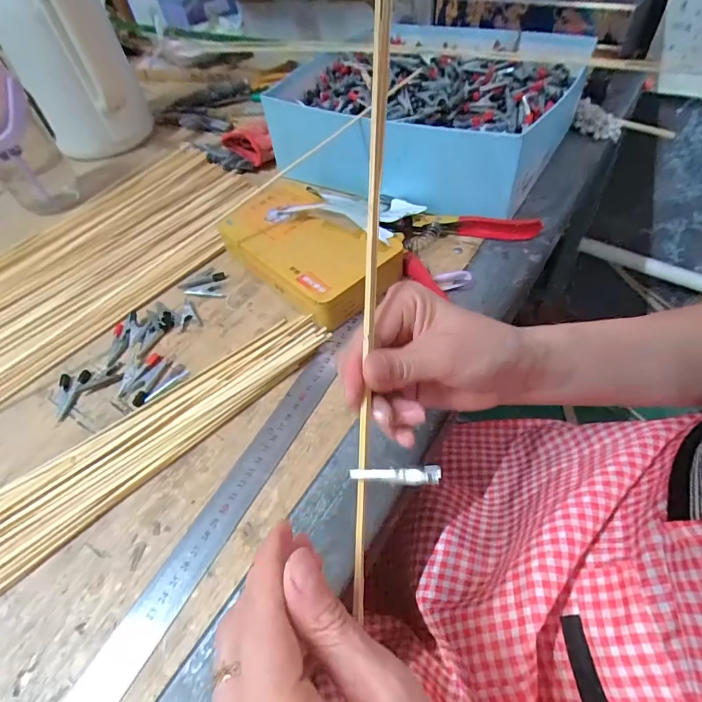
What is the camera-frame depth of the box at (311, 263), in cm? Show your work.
Opposite edges: (254, 196), (381, 295)
Real size across the view ≈ 16.2 cm
Apparent size = √((381 − 254)² + (295 − 196)²) = 161 px
Focal length ≈ 420 px
Depth = focal length × real size ÷ apparent size = 420 × 16.2 ÷ 161 = 42.3 cm
